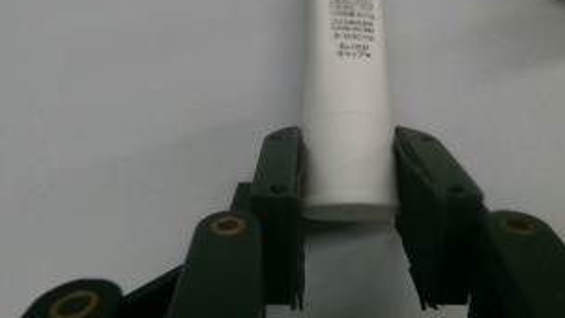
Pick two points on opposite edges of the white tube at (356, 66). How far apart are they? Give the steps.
True size ≈ 1.7 cm
Edges: (308, 68), (384, 66)
Size in pixels = sqrt((384 - 308)^2 + (68 - 66)^2) = 76 px
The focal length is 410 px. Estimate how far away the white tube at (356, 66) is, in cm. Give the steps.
Distance from the camera = focal length * true size / size in pixels = 410 * 1.7 / 76 = 9.2 cm
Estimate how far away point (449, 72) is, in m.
0.128
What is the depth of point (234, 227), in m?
0.069
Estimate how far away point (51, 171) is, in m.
0.111
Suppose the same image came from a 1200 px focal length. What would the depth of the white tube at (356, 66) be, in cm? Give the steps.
Distance from the camera = focal length * true size / size in pixels = 1200 * 1.7 / 76 = 26.8 cm
